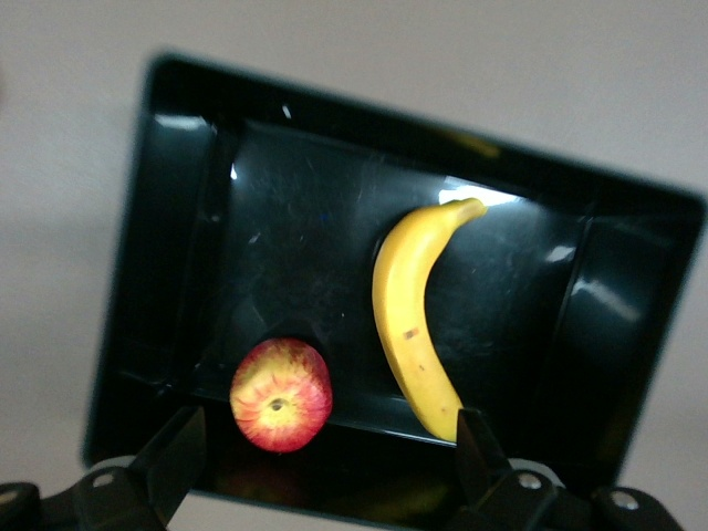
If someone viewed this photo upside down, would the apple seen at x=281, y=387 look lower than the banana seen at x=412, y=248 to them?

no

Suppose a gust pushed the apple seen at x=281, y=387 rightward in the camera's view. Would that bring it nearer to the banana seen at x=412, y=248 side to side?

yes

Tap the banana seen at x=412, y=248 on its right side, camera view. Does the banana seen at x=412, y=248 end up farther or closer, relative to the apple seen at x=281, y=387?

closer

